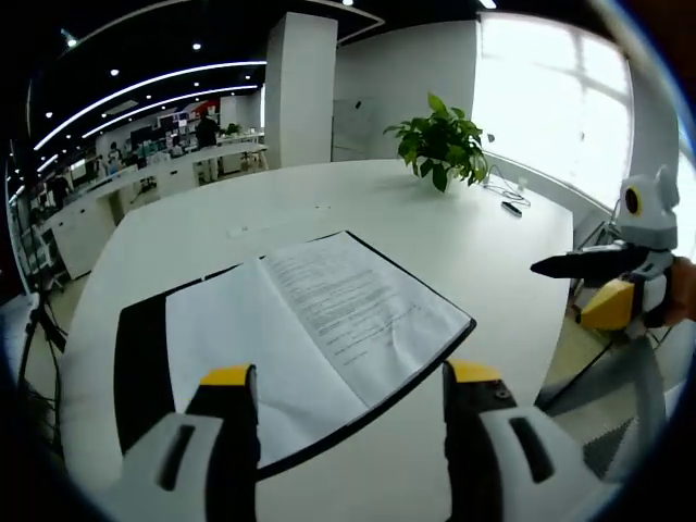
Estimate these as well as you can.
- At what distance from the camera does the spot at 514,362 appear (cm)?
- Depth: 22.2 centimeters.
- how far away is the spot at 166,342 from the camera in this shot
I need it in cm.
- Roughly 21.9 centimeters.
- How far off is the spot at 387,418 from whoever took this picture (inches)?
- Roughly 7.1 inches.
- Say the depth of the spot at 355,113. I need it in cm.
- 289.0 centimeters, roughly.
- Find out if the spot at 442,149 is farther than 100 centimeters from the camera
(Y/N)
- N.
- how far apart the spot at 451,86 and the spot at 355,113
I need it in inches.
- ~60.5 inches
